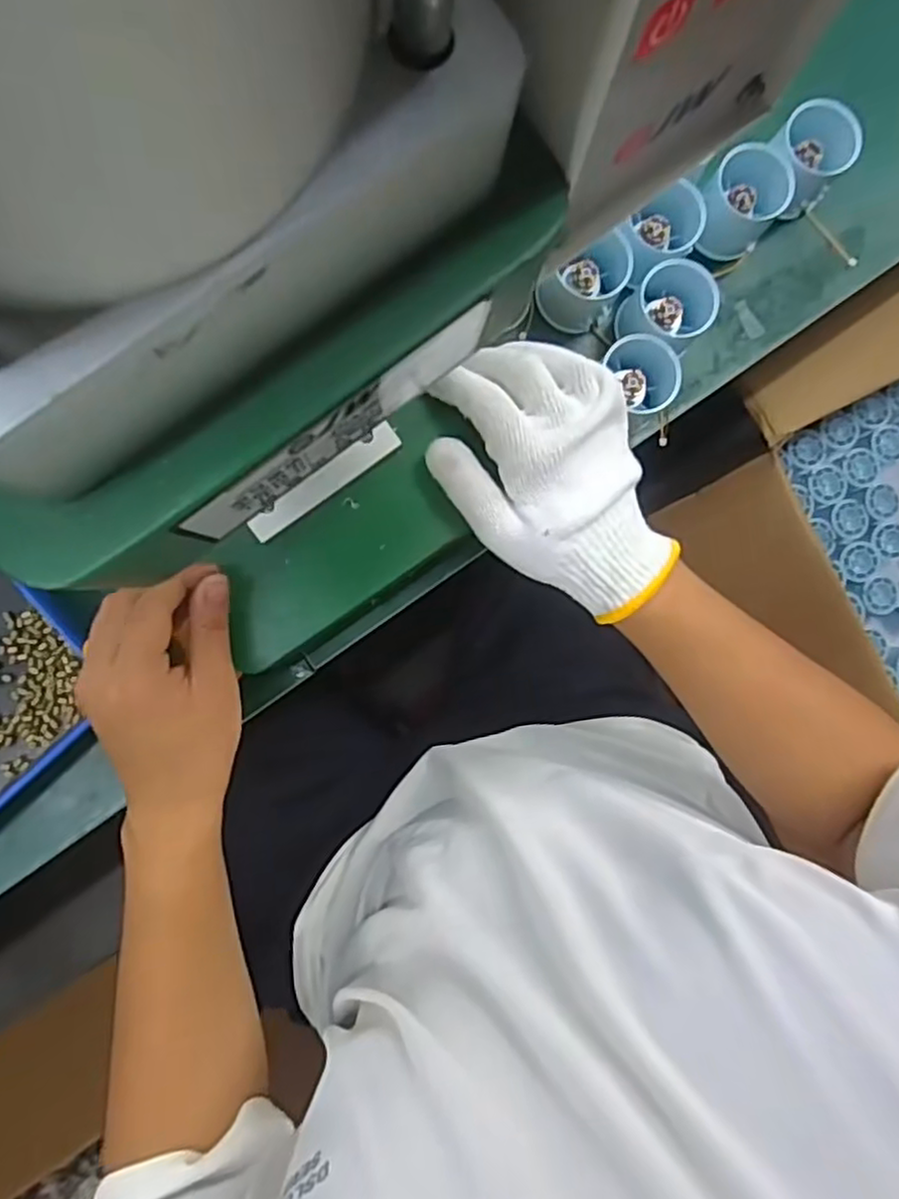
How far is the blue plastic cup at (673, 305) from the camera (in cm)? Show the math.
Opposite edges: (618, 305), (721, 305)
Actual size ≈ 7.0 cm
Size in the image = 721 − 618 = 103 px
Focal length ≈ 720 px
Depth = focal length × actual size ÷ size in the image = 720 × 7.0 ÷ 103 = 48.9 cm
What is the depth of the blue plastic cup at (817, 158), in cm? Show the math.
Opposite edges: (781, 218), (863, 136)
Actual size ≈ 8.1 cm
Size in the image = √((863 − 781)² + (218 − 136)²) = 116 px
Depth = focal length × actual size ÷ size in the image = 720 × 8.1 ÷ 116 = 50.3 cm
